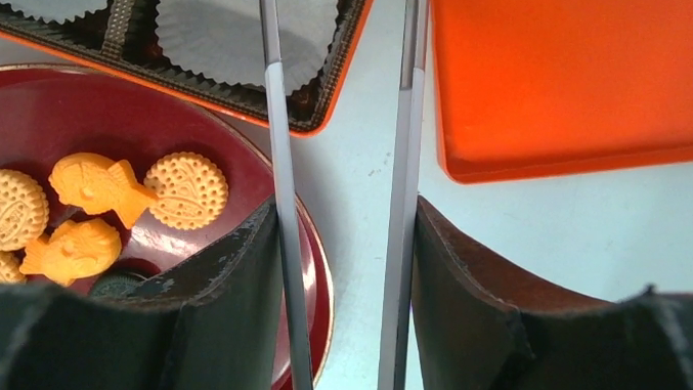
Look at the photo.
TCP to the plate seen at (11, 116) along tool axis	4 inches.
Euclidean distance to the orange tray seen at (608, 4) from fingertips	9 inches.
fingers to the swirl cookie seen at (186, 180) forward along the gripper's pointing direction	3 inches.
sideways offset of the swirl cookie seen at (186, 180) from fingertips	4 inches left.
